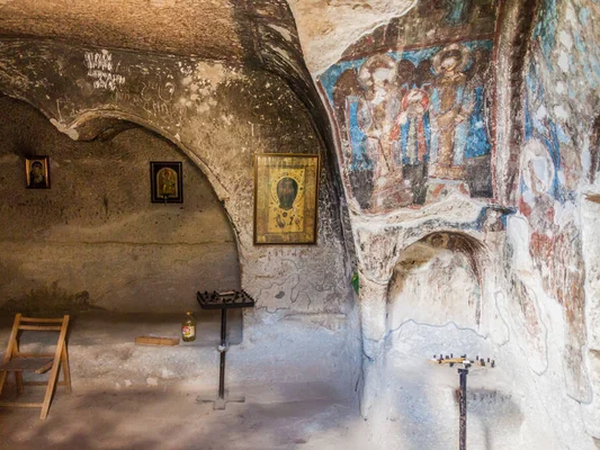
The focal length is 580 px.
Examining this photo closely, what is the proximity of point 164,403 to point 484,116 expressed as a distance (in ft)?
11.0

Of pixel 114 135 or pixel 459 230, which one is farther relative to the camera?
pixel 114 135

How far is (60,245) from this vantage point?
597 cm

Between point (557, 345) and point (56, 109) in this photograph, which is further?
point (56, 109)

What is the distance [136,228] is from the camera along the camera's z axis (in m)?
6.05

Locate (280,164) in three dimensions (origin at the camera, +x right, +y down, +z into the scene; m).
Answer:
(-0.17, -0.52, 5.01)

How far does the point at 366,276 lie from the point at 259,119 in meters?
1.66

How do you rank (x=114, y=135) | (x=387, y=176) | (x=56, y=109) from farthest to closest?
(x=114, y=135) > (x=56, y=109) > (x=387, y=176)

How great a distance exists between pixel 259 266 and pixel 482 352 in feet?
6.45

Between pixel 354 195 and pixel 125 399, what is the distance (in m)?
2.61

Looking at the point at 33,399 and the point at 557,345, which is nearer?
the point at 557,345

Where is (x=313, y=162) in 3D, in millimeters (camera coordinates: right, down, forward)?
(117, -544, 5060)

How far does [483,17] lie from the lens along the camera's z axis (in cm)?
341

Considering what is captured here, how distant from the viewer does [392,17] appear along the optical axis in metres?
3.44

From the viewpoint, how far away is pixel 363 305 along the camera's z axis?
4.30m

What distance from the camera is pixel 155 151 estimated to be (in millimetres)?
5974

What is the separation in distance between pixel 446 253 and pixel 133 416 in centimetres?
278

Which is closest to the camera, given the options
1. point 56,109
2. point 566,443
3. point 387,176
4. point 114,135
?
point 566,443

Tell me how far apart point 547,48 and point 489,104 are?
0.61m

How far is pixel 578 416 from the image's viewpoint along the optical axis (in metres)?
3.24

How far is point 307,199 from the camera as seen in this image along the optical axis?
512cm

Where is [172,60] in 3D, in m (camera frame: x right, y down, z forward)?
(-1.02, -1.33, 4.67)

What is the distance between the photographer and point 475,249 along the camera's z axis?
433 centimetres
